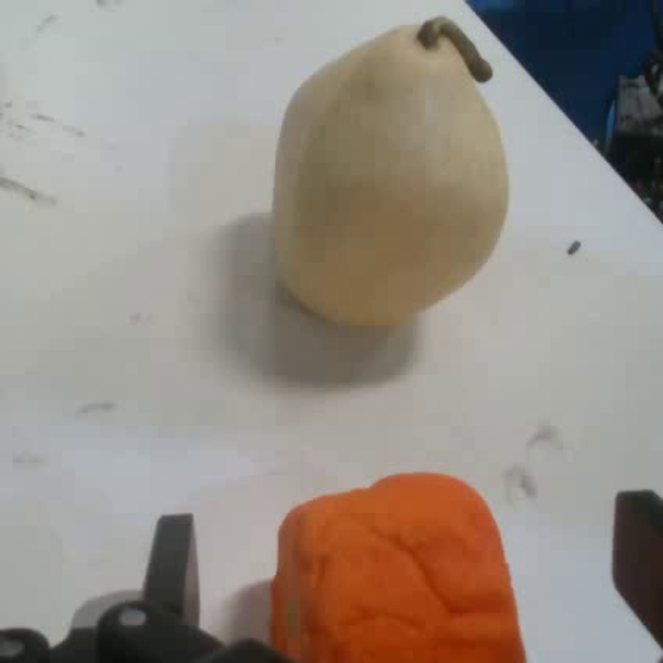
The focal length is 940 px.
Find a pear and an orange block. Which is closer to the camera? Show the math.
Pear: at (390, 175), depth: about 24.4 cm
Orange block: at (396, 584), depth: about 20.0 cm
Comparison: 20.0 < 24.4
Answer: orange block
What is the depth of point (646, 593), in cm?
16.0
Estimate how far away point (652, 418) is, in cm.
31.0
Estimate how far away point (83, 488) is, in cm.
25.2
